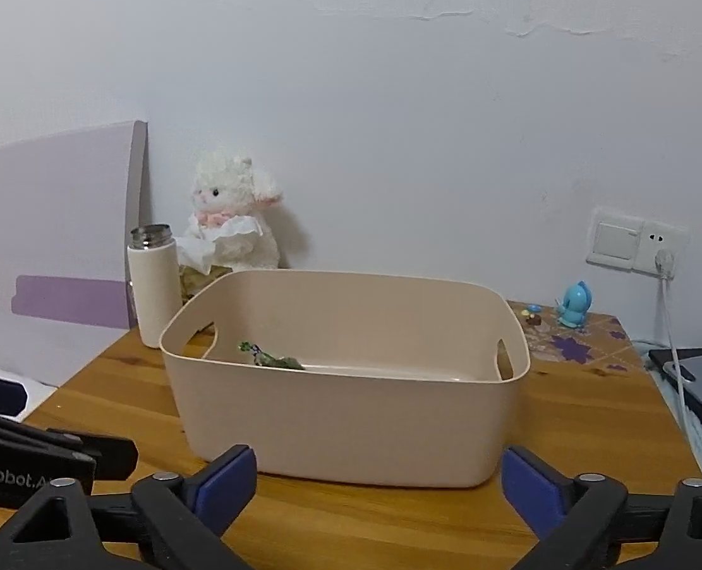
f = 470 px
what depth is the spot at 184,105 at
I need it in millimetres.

I'd estimate 775 millimetres.

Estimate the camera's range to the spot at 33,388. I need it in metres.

Its depth is about 0.895 metres.

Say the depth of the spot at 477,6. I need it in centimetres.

Roughly 62.0 centimetres from the viewpoint.

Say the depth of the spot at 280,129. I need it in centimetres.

The spot at 280,129 sits about 75.7 centimetres away.

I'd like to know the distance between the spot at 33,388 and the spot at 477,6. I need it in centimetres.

It comes to 116.3 centimetres.

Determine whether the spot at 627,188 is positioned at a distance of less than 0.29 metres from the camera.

No

